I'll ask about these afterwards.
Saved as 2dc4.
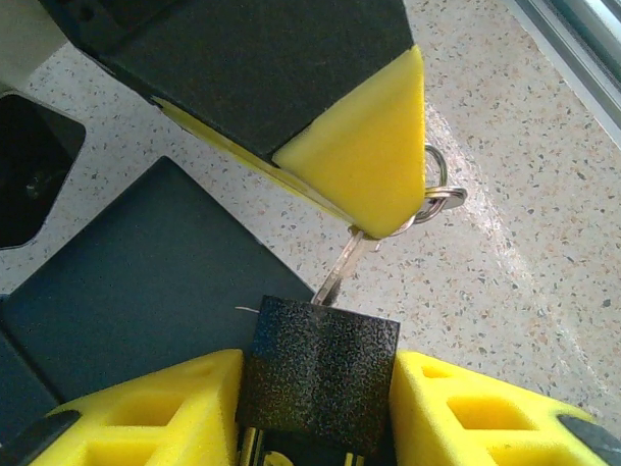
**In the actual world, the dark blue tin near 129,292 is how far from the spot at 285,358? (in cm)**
4.8 centimeters

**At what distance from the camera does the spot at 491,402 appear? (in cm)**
6.9 centimeters

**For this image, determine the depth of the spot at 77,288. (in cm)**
10.4 centimeters

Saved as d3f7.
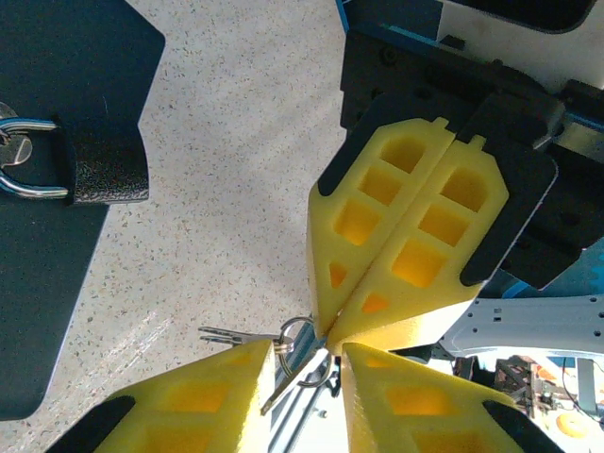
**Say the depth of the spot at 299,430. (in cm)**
43.7 centimeters

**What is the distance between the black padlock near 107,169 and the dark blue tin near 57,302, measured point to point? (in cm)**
4.9 centimeters

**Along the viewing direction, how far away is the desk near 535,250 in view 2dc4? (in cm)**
22.2 centimeters

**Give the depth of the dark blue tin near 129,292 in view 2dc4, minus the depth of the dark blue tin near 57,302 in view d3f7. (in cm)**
-2.2 centimeters

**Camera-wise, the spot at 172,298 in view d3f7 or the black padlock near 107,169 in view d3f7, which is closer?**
The black padlock near 107,169 in view d3f7

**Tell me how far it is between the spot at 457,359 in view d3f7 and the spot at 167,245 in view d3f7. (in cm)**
35.2 centimeters

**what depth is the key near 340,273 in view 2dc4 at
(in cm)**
9.5 centimeters

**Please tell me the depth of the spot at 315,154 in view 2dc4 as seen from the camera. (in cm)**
7.5 centimeters

